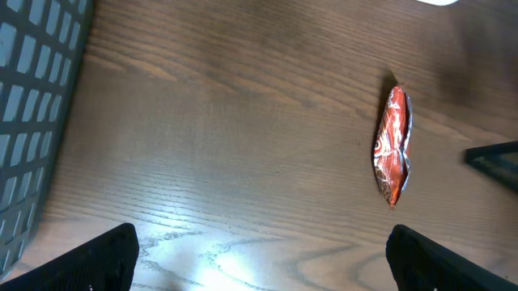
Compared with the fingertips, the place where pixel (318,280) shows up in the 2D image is lower.
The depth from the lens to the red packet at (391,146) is 14.3 inches.
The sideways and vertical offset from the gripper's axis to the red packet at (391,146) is 7.2 inches to the right and 3.5 inches down.
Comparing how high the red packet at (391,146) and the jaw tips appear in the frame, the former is higher.
